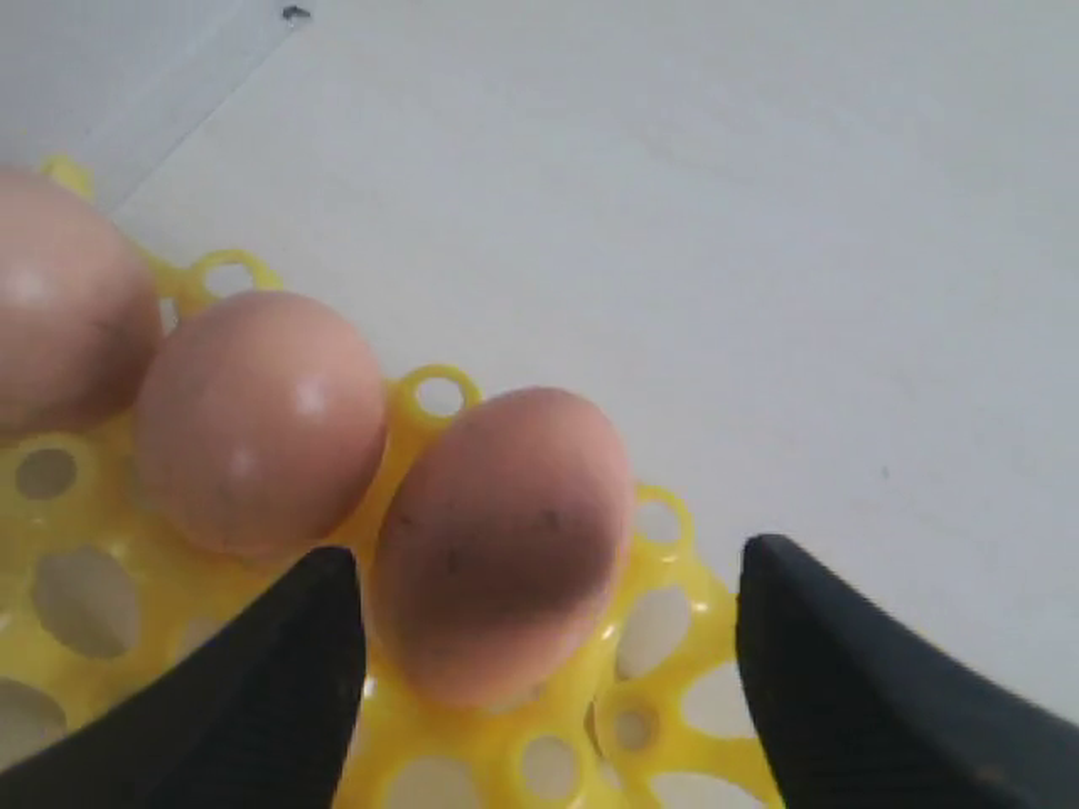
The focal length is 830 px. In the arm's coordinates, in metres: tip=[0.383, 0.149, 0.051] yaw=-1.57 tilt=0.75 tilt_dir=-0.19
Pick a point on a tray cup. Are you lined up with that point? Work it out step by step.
Tray cup: pixel (508, 742)
Going straight down, the gripper lands at: (534, 611)
Error right in the picture: about 0.001 m
Error up in the picture: about -0.019 m
Picture right, in the arm's axes = (cos(yaw), sin(yaw)) = (cos(-1.57), sin(-1.57)) = (0.001, -1.000)
Picture up, in the arm's axes = (-sin(yaw), cos(yaw)) = (1.000, 0.001)
Move = error right * picture right + error up * picture up = 0.001 * (0.001, -1.000) + (-0.019) * (1.000, 0.001) = (-0.019, -0.001) m
Target = tip + move = (0.383, 0.149) + (-0.019, -0.001) = (0.364, 0.148) m
Distance to move = sqrt((-0.019)^2 + (-0.001)^2) = 0.019 m
Lined up (within 0.02 m)? 0.019 < 0.02, so yes
